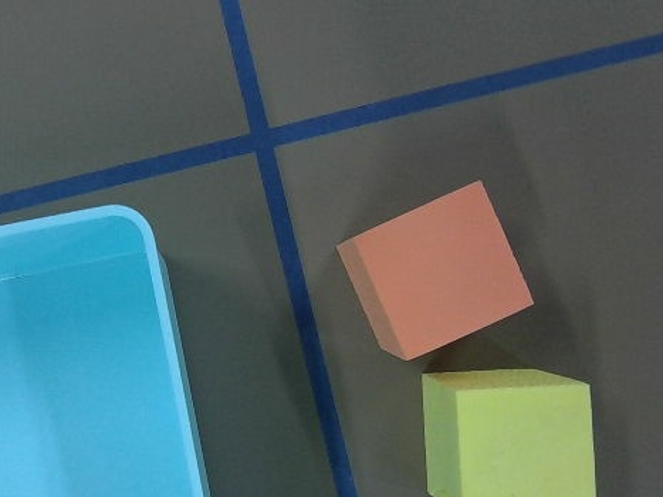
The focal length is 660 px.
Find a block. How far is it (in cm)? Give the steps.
Position in the image: (433, 273)
Edge pixels: (407, 212), (462, 335)
Size in pixels = sqrt((462 - 407)^2 + (335 - 212)^2) = 135 px
True size: about 6.1 cm
Depth = focal length * true size / size in pixels = 660 * 6.1 / 135 = 29.8 cm
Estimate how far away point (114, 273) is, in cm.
35.8
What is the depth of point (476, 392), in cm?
29.9
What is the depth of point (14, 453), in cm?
36.0
